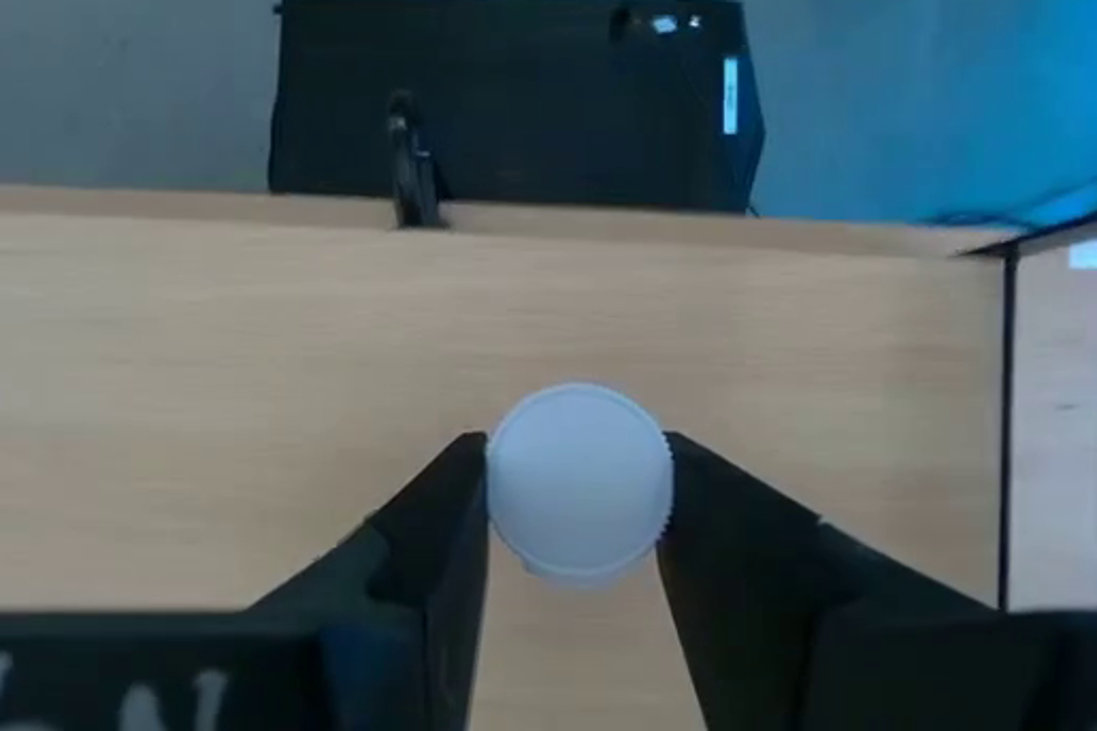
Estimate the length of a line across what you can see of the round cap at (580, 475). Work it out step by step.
Real span ≈ 2.7 cm
Edge pixels: (580, 384), (580, 585)
Span in pixels = 585 - 384 = 201 px
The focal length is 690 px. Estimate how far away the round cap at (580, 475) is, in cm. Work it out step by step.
Distance from the camera = focal length · real span / span in pixels = 690 · 2.7 / 201 = 9.3 cm
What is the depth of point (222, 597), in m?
0.154
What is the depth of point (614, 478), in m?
0.095
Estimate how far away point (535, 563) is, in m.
0.093
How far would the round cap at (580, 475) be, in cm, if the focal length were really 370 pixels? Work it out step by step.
Distance from the camera = focal length · real span / span in pixels = 370 · 2.7 / 201 = 5.0 cm
